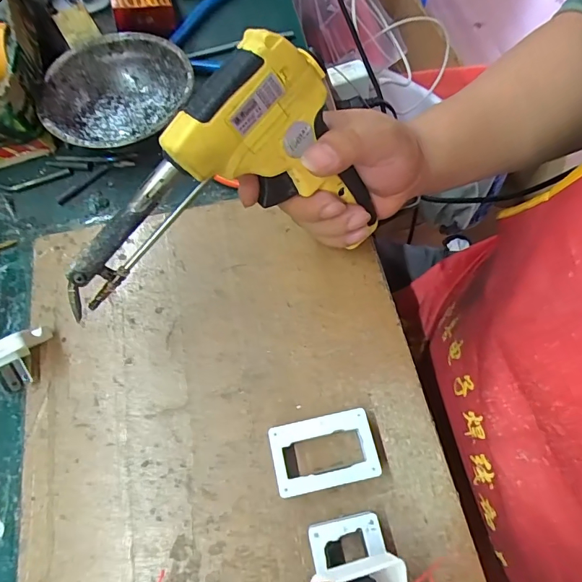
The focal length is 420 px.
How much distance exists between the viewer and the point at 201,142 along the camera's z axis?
0.211 m

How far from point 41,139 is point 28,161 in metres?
0.026

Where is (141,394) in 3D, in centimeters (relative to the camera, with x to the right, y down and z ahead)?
(-10.0, 7.0, 28.2)

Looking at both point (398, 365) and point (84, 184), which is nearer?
point (398, 365)

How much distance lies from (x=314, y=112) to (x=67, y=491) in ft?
0.889

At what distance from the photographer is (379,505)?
251 millimetres

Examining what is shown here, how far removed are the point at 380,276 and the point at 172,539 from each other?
218 millimetres

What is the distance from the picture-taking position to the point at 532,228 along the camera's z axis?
276 mm

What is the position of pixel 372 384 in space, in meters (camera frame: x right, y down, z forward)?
(0.055, 0.062, 0.280)

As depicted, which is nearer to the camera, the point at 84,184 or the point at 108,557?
the point at 108,557

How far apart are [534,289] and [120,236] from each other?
0.234 meters

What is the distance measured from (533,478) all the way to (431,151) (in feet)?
0.716

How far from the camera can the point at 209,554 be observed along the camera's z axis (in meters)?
0.244

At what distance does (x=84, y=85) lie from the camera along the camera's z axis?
38.0cm

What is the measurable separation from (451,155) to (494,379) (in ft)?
0.536

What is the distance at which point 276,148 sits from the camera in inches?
9.27

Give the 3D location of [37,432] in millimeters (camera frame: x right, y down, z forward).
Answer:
(-165, 92, 274)

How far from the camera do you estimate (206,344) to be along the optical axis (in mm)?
296

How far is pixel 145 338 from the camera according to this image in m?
0.299

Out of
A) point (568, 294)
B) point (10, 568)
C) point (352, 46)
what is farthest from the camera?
point (352, 46)

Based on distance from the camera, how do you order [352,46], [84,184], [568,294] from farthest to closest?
[352,46], [84,184], [568,294]

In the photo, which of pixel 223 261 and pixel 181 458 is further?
pixel 223 261

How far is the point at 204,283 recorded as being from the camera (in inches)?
12.42
